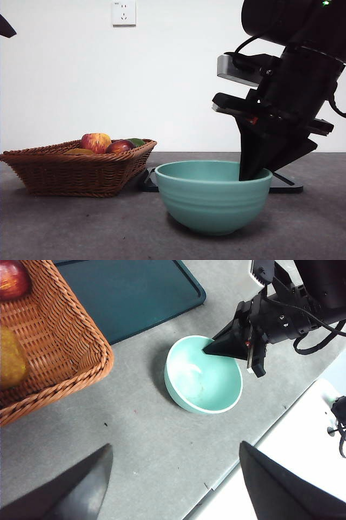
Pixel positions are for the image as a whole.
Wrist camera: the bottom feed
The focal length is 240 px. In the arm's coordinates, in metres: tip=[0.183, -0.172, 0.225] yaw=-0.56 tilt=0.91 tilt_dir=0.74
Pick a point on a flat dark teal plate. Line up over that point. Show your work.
Flat dark teal plate: pixel (135, 292)
Where the gripper would land: (121, 494)
Offset right in the image ≈ -0.013 m (measured parallel to the ground, though from here the point appears right of the landing spot)
Offset up in the image ≈ 0.315 m
Image right, in the arm's axes = (cos(yaw), sin(yaw)) = (cos(-0.56), sin(-0.56)) = (0.847, -0.531)
Image up, in the arm's axes = (-sin(yaw), cos(yaw)) = (0.531, 0.847)
Move = offset right * image right + offset up * image up = -0.013 * (0.847, -0.531) + 0.315 * (0.531, 0.847) = (0.156, 0.274) m
New position = tip + move = (0.183, -0.172) + (0.156, 0.274) = (0.339, 0.102) m
Distance to move = sqrt(0.156^2 + 0.274^2) = 0.315 m
Lined up to begin with (within 0.02 m)? 0.315 >= 0.02, so no
